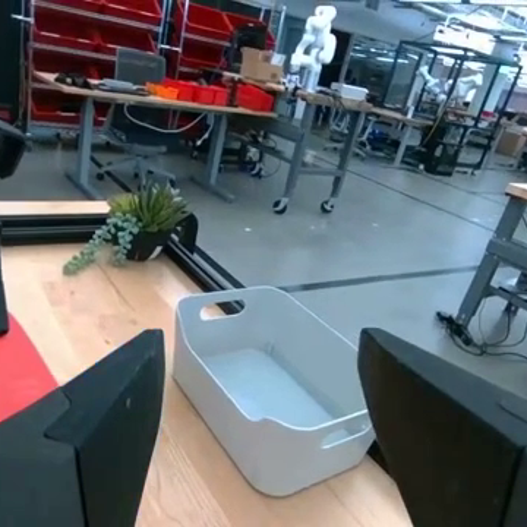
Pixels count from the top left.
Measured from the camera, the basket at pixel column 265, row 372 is 0.513 meters away.
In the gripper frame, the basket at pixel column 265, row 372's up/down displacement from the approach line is 0.231 meters down.
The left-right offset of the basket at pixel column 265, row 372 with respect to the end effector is 0.045 meters to the right.
